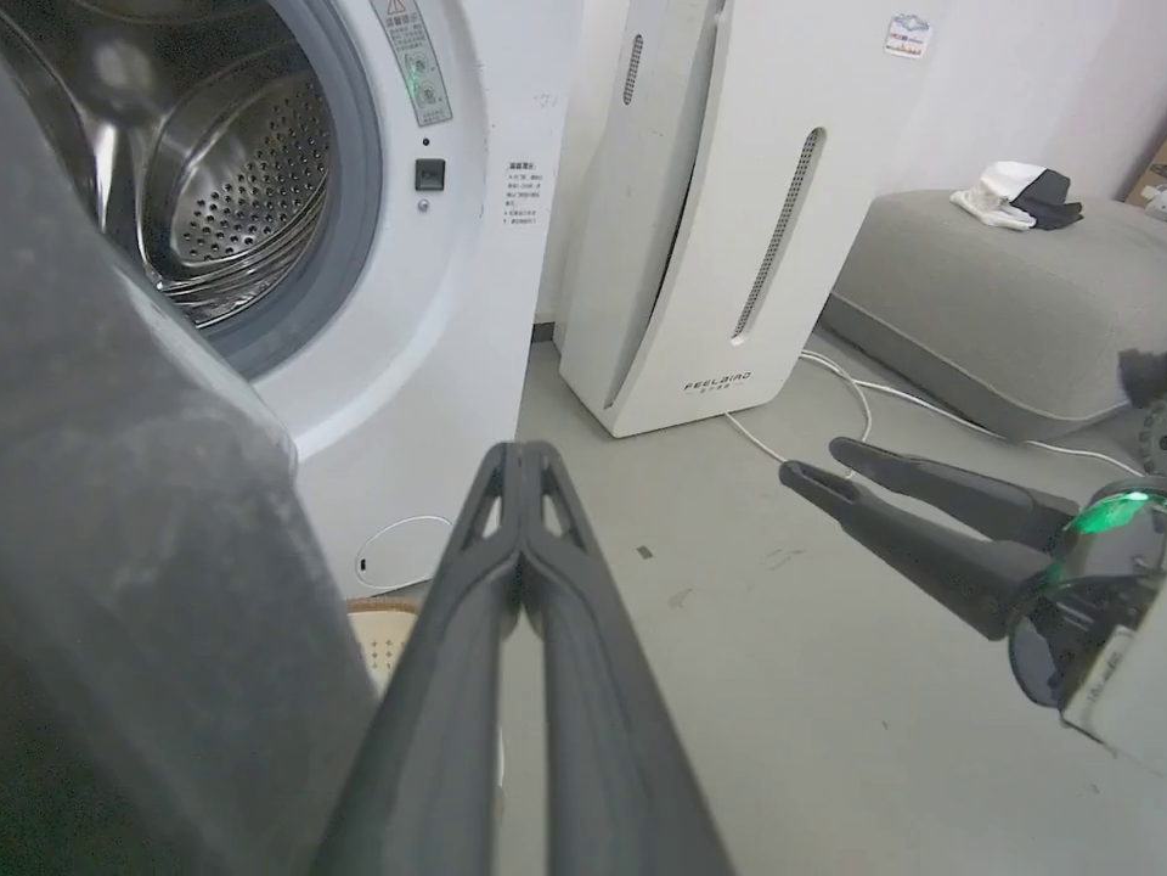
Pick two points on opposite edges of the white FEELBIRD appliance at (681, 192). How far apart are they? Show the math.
Physical span ≈ 40.8 cm
Edges: (589, 168), (853, 237)
Apparent span = √((853 − 589)² + (237 − 168)²) = 273 px
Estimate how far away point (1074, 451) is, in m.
1.119
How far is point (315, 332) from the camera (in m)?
0.462
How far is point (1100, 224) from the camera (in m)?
1.168
